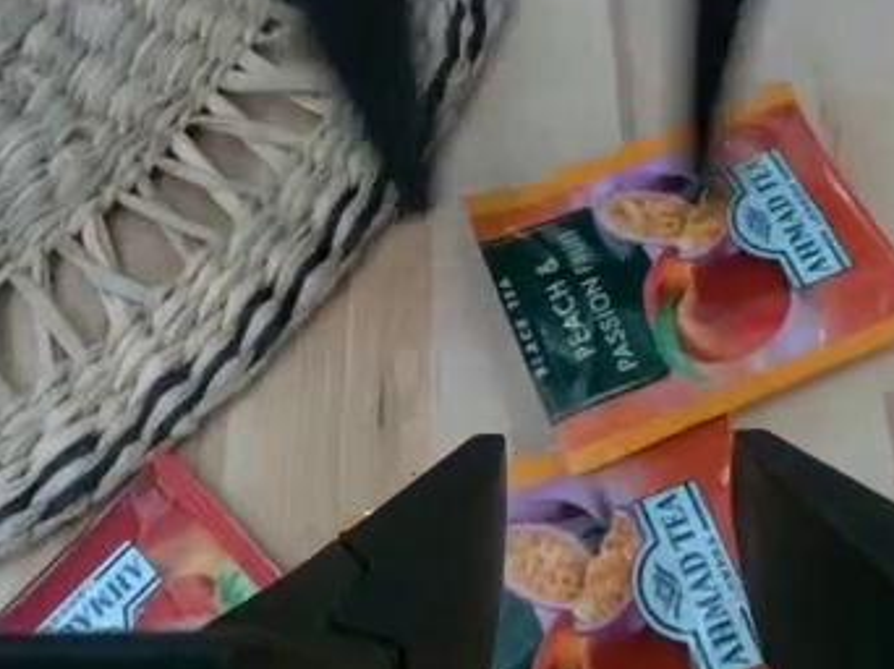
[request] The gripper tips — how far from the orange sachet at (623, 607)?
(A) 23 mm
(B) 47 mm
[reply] B
